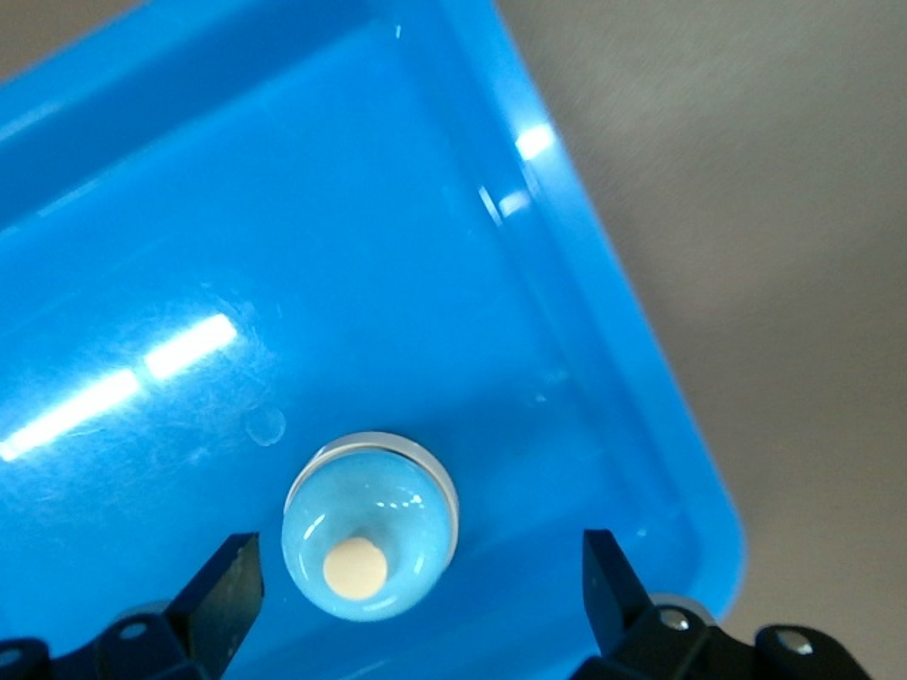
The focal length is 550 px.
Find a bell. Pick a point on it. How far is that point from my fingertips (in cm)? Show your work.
Where the fingertips would meet: at (420, 541), depth: about 16.4 cm
Bell: at (370, 529), depth: about 17.9 cm
Ahead = object depth - fingertip depth = 17.9 - 16.4 = 1.5 cm
Right of the fingertips: about -1.7 cm
Down from the fingertips: about 0.2 cm
Distance = sqrt(ahead^2 + right^2 + down^2) = sqrt(1.5^2 + (-1.7)^2 + 0.2^2) = 2.3 cm
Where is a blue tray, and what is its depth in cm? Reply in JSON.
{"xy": [129, 213], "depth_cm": 20.0}
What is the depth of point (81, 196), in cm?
19.8
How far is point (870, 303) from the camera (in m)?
0.21
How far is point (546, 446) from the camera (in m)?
0.21
